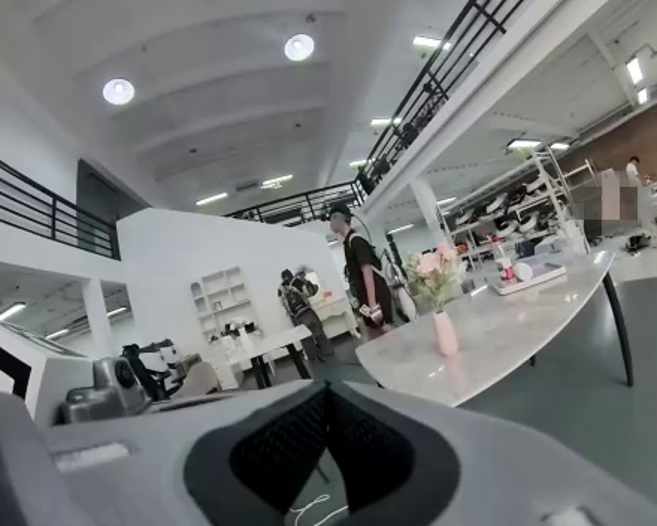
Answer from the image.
What's the z-distance of the spot at pixel x=194, y=271 from the camera?
Answer: 3.6 meters.
The spot at pixel x=300, y=157 and the spot at pixel x=414, y=84: which of them is farther from the lens?
Answer: The spot at pixel x=300, y=157.
Find the real distance, not the image one, between the spot at pixel x=200, y=313 and the spot at pixel x=414, y=84.
Answer: 5.4 meters.
I need to know: is the spot at pixel x=453, y=102 nearer the camera than the spot at pixel x=251, y=304 is? Return a boolean.
Answer: True
The spot at pixel x=253, y=72 — depth?
Answer: 4.3 meters.
How far off is the spot at pixel x=200, y=313 from whoever took this picture?
Answer: 3.5 meters.
Using depth, how far is the spot at pixel x=253, y=72 from the spot at pixel x=453, y=102?
Answer: 4.6 meters.
